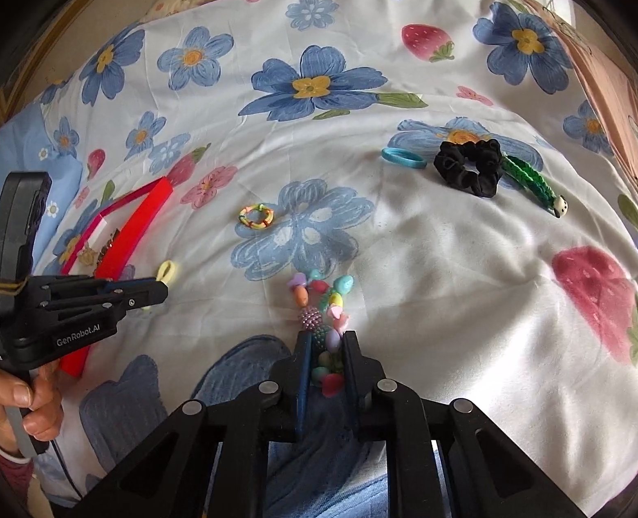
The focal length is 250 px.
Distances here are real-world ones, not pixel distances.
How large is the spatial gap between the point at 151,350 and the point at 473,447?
183mm

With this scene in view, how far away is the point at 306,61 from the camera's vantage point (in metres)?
0.409

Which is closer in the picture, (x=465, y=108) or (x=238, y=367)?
(x=238, y=367)

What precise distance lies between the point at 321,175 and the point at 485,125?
0.851 ft

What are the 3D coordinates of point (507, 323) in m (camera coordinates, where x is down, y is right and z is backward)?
(0.030, 0.091, -0.095)

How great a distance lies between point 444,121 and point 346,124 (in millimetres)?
134

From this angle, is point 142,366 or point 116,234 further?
point 116,234

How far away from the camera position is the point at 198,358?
12.6cm

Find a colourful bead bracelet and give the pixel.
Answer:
(322,298)

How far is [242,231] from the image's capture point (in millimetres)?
202

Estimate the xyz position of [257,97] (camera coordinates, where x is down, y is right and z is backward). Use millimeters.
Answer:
(-338, -129, -436)

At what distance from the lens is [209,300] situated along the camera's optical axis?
159mm

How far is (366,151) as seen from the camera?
0.760 feet

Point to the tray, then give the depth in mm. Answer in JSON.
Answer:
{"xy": [130, 235], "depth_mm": 238}

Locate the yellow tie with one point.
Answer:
(168, 272)

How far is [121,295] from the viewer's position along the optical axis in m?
0.136

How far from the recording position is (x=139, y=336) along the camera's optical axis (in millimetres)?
148

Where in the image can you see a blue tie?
[402,158]

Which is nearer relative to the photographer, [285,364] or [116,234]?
[285,364]

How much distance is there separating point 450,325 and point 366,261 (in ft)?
0.216

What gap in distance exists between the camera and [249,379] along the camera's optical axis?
4.46 inches
